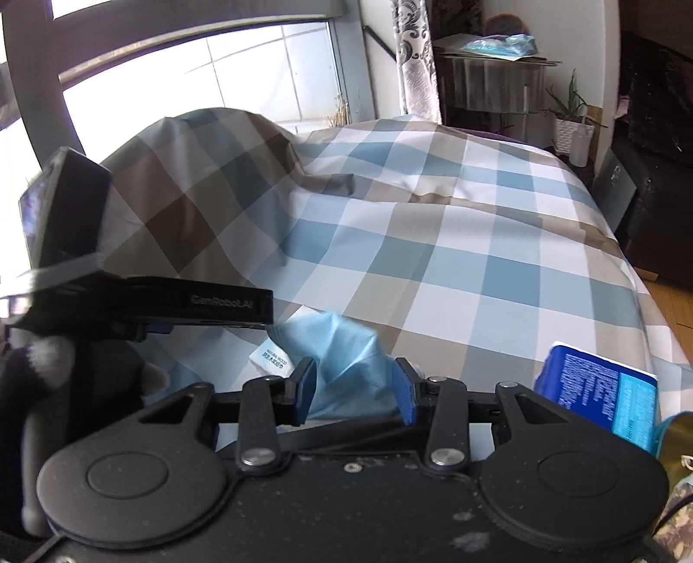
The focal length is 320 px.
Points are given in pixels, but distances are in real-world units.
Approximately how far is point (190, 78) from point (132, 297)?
3.511 meters

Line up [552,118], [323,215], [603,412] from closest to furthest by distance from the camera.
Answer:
[603,412], [323,215], [552,118]

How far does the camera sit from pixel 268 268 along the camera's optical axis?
1.248ft

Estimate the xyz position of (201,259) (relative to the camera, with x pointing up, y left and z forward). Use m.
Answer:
(0.028, 0.163, 0.316)

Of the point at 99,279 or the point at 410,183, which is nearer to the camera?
the point at 99,279

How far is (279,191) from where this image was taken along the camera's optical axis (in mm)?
436

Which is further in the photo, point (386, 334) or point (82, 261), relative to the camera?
point (386, 334)

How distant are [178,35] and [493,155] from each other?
0.691m

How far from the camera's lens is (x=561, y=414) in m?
0.067

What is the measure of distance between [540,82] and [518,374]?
79.4 centimetres

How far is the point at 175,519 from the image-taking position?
35 millimetres

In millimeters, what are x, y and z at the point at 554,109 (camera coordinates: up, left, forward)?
(571, -647, 788)

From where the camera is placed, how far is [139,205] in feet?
0.867

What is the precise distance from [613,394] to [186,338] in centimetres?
36.6

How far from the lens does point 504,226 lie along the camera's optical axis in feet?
1.187

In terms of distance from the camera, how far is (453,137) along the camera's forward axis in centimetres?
54.0

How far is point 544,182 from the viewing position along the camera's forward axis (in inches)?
17.71

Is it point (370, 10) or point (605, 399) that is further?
point (370, 10)

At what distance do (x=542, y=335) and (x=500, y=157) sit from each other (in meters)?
0.388

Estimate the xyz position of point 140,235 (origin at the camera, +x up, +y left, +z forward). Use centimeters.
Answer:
(4.9, 20.8, 26.1)

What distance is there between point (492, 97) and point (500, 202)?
0.444 meters

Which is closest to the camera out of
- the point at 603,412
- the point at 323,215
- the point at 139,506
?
the point at 139,506

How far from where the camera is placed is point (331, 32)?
0.990 meters
